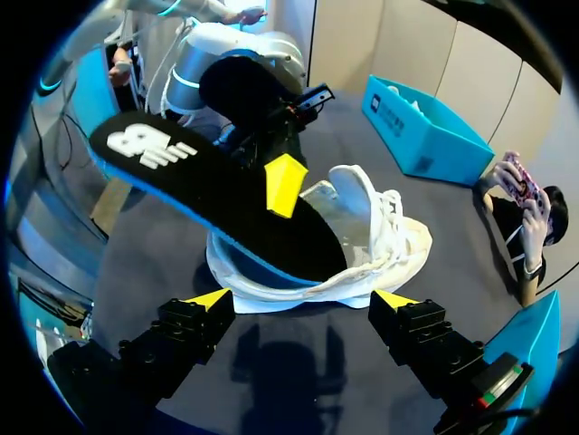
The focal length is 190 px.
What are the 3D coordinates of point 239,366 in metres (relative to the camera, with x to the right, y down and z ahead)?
(-0.075, 0.171, 0.171)

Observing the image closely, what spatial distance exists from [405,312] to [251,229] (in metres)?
0.094

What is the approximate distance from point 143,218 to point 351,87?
6.358 ft

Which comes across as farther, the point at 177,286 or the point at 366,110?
the point at 366,110

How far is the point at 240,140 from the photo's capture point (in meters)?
0.179

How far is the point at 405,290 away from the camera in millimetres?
238

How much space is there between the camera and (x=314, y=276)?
143 millimetres

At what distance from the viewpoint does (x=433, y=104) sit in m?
0.498

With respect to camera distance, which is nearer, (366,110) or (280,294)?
(280,294)

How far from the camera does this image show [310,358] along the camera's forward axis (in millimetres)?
185

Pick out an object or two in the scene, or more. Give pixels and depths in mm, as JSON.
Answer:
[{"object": "black insole", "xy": [207, 198], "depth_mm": 93}, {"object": "white shoe", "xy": [389, 245], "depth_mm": 164}]

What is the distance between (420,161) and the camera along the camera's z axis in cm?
34.6

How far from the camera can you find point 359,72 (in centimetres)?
134.0

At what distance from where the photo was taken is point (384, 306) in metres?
0.087

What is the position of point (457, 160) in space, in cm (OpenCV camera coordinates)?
(37.6, -15.1, 33.0)

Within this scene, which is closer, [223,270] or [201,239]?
[223,270]

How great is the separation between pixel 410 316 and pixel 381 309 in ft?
0.086

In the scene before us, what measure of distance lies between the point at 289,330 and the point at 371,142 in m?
0.458
